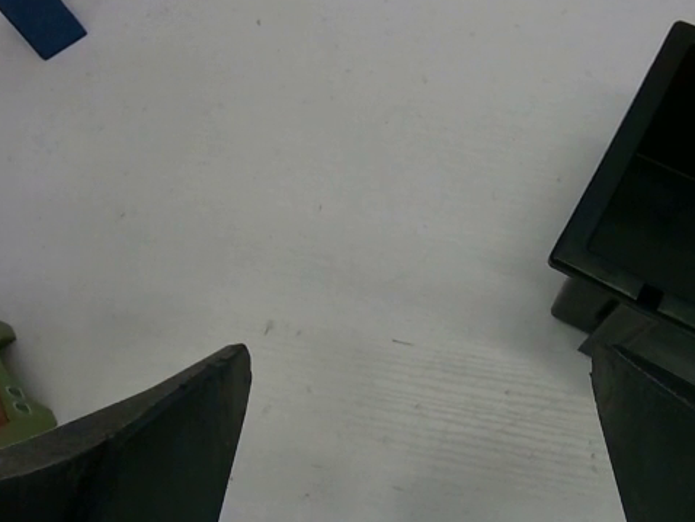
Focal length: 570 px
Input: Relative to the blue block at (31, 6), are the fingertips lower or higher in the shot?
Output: lower
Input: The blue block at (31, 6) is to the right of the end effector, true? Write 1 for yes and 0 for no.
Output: 0
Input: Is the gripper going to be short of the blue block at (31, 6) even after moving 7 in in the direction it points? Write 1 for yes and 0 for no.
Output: 1
